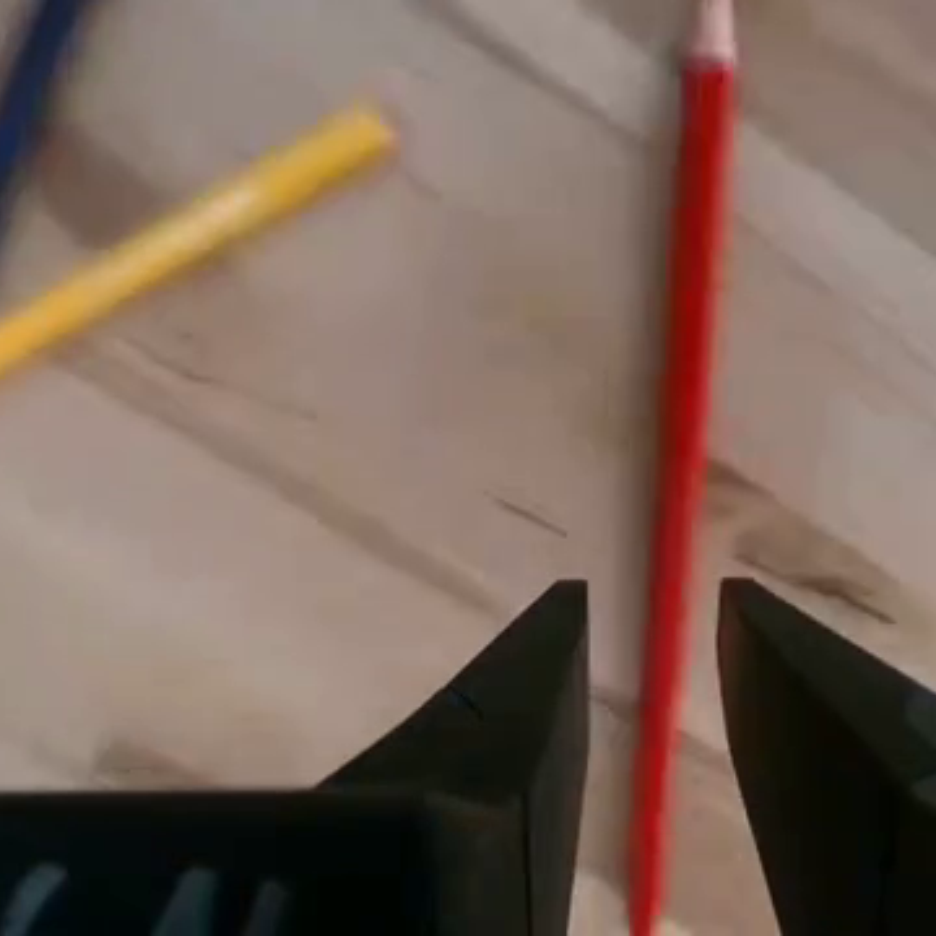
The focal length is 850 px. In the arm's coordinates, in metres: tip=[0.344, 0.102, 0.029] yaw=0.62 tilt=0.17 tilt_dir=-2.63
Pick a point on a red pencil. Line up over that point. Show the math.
Red pencil: at (685, 367)
Going straight down, the gripper lands at: (679, 510)
Error right in the picture ~ 0.000 m
Error up in the picture ~ 0.024 m
Picture right, in the arm's axes = (cos(yaw), sin(yaw)) = (cos(0.62), sin(0.62)) = (0.814, 0.581)
Picture up, in the arm's axes = (-sin(yaw), cos(yaw)) = (-0.581, 0.814)
Move = error right * picture right + error up * picture up = 0.000 * (0.814, 0.581) + 0.024 * (-0.581, 0.814) = (-0.014, 0.020) m
Goal = tip + move = (0.344, 0.102) + (-0.014, 0.020) = (0.330, 0.122) m
Length of the move = sqrt((-0.014)**2 + 0.020**2) = 0.024 m
Already lined up (within 0.02 m)? 0.024 >= 0.02, so no
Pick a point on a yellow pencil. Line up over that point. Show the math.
Yellow pencil: at (76, 289)
Going straight down, the gripper lands at: (679, 510)
Error right in the picture ~ -0.100 m
Error up in the picture ~ 0.035 m
Picture right, in the arm's axes = (cos(yaw), sin(yaw)) = (cos(0.62), sin(0.62)) = (0.814, 0.581)
Picture up, in the arm's axes = (-sin(yaw), cos(yaw)) = (-0.581, 0.814)
Move = error right * picture right + error up * picture up = -0.100 * (0.814, 0.581) + 0.035 * (-0.581, 0.814) = (-0.102, -0.030) m
Goal = tip + move = (0.344, 0.102) + (-0.102, -0.030) = (0.242, 0.072) m
Length of the move = sqrt((-0.102)**2 + (-0.030)**2) = 0.106 m
Already lined up (within 0.02 m)? 0.106 >= 0.02, so no
